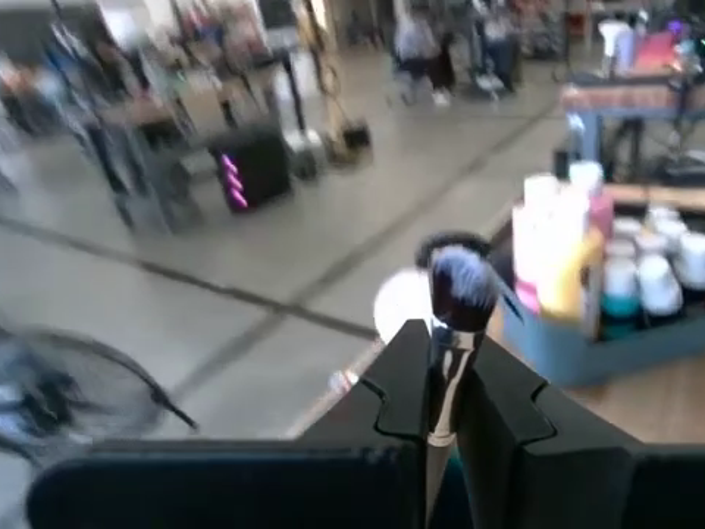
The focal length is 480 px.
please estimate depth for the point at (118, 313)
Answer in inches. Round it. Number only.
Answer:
101
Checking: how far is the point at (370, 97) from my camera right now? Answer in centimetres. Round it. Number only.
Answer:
564
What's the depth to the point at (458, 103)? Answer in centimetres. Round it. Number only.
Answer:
534
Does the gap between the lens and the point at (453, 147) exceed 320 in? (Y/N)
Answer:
N
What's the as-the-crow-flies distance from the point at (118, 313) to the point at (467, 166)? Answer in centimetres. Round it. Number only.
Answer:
262
